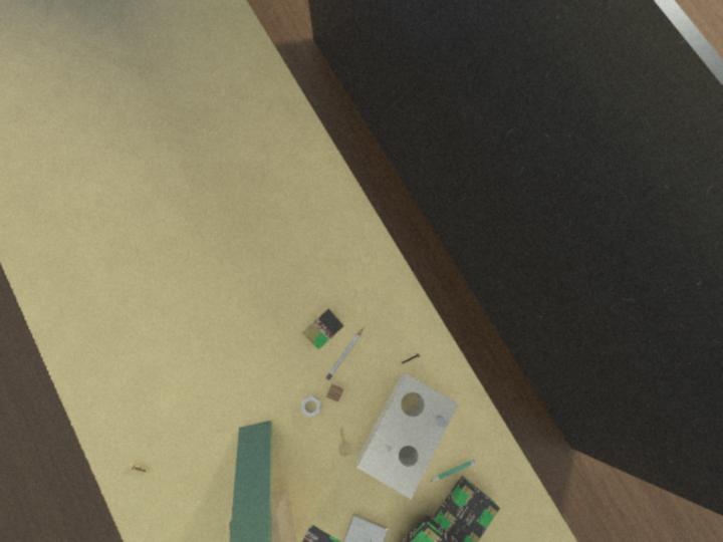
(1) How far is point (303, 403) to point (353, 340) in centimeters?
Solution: 13.9
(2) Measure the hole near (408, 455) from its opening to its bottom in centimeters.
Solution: 5.9
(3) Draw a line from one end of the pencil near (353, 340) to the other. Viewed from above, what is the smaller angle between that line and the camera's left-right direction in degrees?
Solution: 55
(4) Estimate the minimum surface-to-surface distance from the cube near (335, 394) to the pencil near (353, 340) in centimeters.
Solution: 0.7
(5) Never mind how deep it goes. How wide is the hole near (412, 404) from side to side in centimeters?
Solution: 3.9
